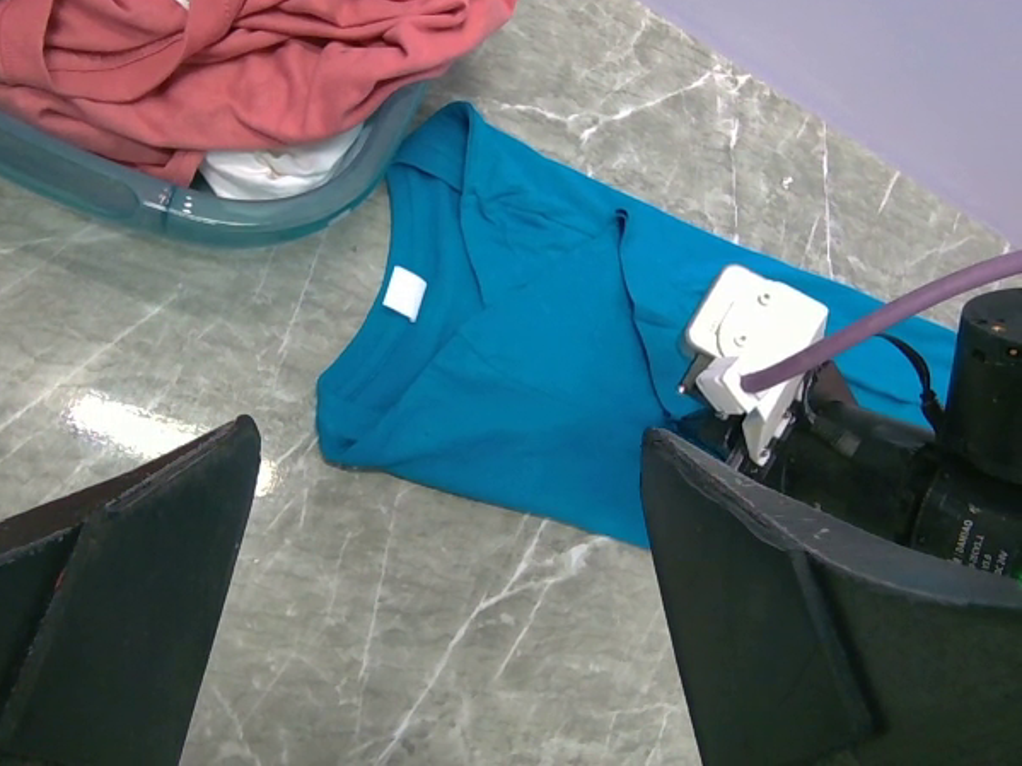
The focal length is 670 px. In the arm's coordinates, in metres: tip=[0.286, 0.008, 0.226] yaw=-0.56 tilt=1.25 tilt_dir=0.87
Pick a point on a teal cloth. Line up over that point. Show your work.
Teal cloth: pixel (538, 360)
Going straight down, the gripper lands at: (299, 526)
Gap right in the picture ~ 0.132 m
Gap up in the picture ~ 0.105 m
Picture right, in the arm's axes = (cos(yaw), sin(yaw)) = (cos(-0.56), sin(-0.56)) = (0.847, -0.531)
Picture up, in the arm's axes = (-sin(yaw), cos(yaw)) = (0.531, 0.847)
Move = gap right * picture right + gap up * picture up = 0.132 * (0.847, -0.531) + 0.105 * (0.531, 0.847) = (0.168, 0.019) m
Goal = tip + move = (0.286, 0.008) + (0.168, 0.019) = (0.454, 0.027) m
Length of the move = sqrt(0.168**2 + 0.019**2) = 0.169 m
Lined up to begin with (within 0.02 m)? 0.169 >= 0.02, so no
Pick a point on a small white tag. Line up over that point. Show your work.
Small white tag: pixel (405, 289)
Going straight down, the gripper lands at: (299, 526)
Gap right in the picture ~ 0.045 m
Gap up in the picture ~ 0.136 m
Picture right, in the arm's axes = (cos(yaw), sin(yaw)) = (cos(-0.56), sin(-0.56)) = (0.847, -0.531)
Picture up, in the arm's axes = (-sin(yaw), cos(yaw)) = (0.531, 0.847)
Move = gap right * picture right + gap up * picture up = 0.045 * (0.847, -0.531) + 0.136 * (0.531, 0.847) = (0.110, 0.091) m
Goal = tip + move = (0.286, 0.008) + (0.110, 0.091) = (0.396, 0.099) m
Length of the move = sqrt(0.110**2 + 0.091**2) = 0.143 m
Lined up to begin with (within 0.02 m)? 0.143 >= 0.02, so no
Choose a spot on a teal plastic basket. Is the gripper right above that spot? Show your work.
Teal plastic basket: pixel (38, 161)
Going straight down, the gripper lands at: (299, 526)
Gap right in the picture ~ -0.130 m
Gap up in the picture ~ 0.131 m
Picture right, in the arm's axes = (cos(yaw), sin(yaw)) = (cos(-0.56), sin(-0.56)) = (0.847, -0.531)
Picture up, in the arm's axes = (-sin(yaw), cos(yaw)) = (0.531, 0.847)
Move = gap right * picture right + gap up * picture up = -0.130 * (0.847, -0.531) + 0.131 * (0.531, 0.847) = (-0.041, 0.180) m
Goal = tip + move = (0.286, 0.008) + (-0.041, 0.180) = (0.245, 0.188) m
Length of the move = sqrt((-0.041)**2 + 0.180**2) = 0.185 m
Lined up (within 0.02 m)? 0.185 >= 0.02, so no
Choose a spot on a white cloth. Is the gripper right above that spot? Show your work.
White cloth: pixel (273, 173)
Going straight down, the gripper lands at: (299, 526)
Gap right in the picture ~ -0.037 m
Gap up in the picture ~ 0.177 m
Picture right, in the arm's axes = (cos(yaw), sin(yaw)) = (cos(-0.56), sin(-0.56)) = (0.847, -0.531)
Picture up, in the arm's axes = (-sin(yaw), cos(yaw)) = (0.531, 0.847)
Move = gap right * picture right + gap up * picture up = -0.037 * (0.847, -0.531) + 0.177 * (0.531, 0.847) = (0.063, 0.170) m
Goal = tip + move = (0.286, 0.008) + (0.063, 0.170) = (0.349, 0.178) m
Length of the move = sqrt(0.063**2 + 0.170**2) = 0.181 m
Lined up (within 0.02 m)? 0.181 >= 0.02, so no
